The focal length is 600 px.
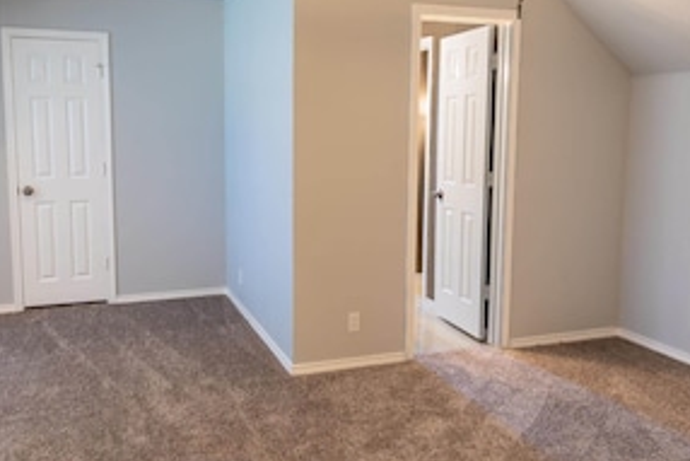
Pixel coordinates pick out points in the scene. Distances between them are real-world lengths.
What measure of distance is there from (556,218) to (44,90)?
369 centimetres

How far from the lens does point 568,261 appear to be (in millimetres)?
4044

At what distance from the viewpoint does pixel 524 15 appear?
144 inches

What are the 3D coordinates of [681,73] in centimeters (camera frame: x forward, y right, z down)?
(371, 195, -94)

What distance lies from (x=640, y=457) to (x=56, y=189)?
157 inches

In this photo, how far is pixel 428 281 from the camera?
4763 millimetres

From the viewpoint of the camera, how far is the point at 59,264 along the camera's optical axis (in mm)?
4410

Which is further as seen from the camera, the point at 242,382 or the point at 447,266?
the point at 447,266

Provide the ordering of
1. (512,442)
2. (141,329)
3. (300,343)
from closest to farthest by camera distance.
(512,442) < (300,343) < (141,329)

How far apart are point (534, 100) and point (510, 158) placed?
1.27 ft

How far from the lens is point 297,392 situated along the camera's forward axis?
3.18 metres

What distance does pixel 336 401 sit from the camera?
310 cm

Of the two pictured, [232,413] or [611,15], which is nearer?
[232,413]

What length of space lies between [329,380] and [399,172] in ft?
4.02

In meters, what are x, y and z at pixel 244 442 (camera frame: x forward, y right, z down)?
(2.68, -0.47, 0.93)

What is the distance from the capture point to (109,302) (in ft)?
15.0

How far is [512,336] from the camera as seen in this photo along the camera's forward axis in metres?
3.98

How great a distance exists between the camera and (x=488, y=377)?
11.5 feet

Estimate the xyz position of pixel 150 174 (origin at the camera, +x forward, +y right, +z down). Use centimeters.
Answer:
(457, -157, -45)

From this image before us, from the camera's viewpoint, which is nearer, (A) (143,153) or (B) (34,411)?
(B) (34,411)

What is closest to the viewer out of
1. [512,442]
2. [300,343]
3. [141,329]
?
[512,442]

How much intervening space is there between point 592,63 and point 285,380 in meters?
2.70

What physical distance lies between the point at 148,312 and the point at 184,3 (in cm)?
240
